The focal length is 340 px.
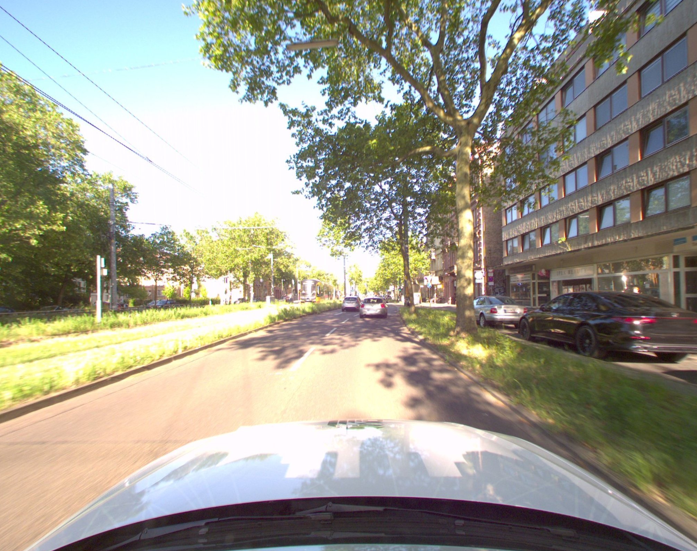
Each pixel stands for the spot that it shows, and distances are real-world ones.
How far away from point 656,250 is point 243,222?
38102 mm

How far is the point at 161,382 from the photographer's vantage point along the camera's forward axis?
6.07 meters

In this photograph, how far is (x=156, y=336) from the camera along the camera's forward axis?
41.2 ft

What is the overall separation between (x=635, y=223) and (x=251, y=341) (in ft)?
59.8

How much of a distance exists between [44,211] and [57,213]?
2.01 metres

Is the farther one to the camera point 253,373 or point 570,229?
point 570,229

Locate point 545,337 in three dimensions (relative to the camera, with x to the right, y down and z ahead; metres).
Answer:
(5.18, 1.61, 8.76)

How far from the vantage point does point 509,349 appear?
7.63 meters

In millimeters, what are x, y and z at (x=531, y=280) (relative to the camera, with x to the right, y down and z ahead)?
(14209, 433, 26133)

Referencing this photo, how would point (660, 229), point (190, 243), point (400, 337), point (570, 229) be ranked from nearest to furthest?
point (400, 337) → point (660, 229) → point (570, 229) → point (190, 243)

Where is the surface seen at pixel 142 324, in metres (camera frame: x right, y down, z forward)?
(-10.63, 2.51, 17.42)

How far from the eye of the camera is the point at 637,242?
15.4m

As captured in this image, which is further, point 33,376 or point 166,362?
point 166,362

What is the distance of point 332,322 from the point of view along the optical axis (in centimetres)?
1931

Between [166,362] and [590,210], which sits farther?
[590,210]

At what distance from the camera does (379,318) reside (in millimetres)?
21622

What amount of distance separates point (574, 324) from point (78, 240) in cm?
3147

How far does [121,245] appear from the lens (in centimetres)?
3360

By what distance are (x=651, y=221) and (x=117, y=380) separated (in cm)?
2049

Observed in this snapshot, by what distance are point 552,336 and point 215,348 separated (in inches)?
371

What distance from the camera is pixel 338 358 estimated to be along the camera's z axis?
8.03 meters

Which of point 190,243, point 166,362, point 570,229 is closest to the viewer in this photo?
point 166,362

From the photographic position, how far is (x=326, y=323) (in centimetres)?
1858
